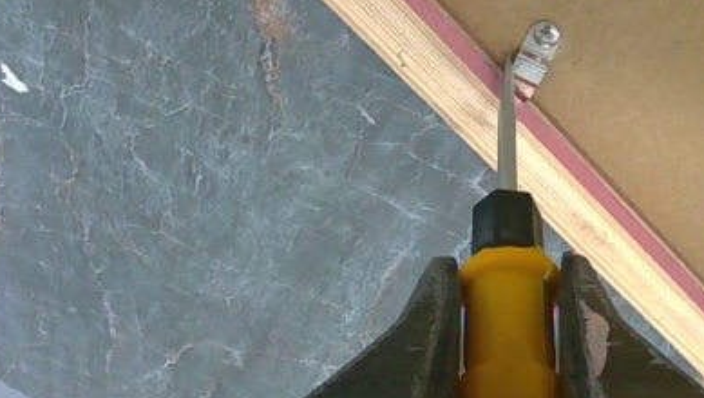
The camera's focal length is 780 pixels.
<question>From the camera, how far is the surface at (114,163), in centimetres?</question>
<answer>27.1 centimetres</answer>
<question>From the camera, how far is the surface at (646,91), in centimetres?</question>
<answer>17.4 centimetres</answer>
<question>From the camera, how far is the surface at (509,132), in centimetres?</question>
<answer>16.4 centimetres</answer>
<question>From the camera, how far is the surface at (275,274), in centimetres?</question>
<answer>28.0 centimetres</answer>
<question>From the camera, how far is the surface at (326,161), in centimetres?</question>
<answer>23.7 centimetres</answer>
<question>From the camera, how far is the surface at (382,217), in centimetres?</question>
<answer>24.4 centimetres</answer>
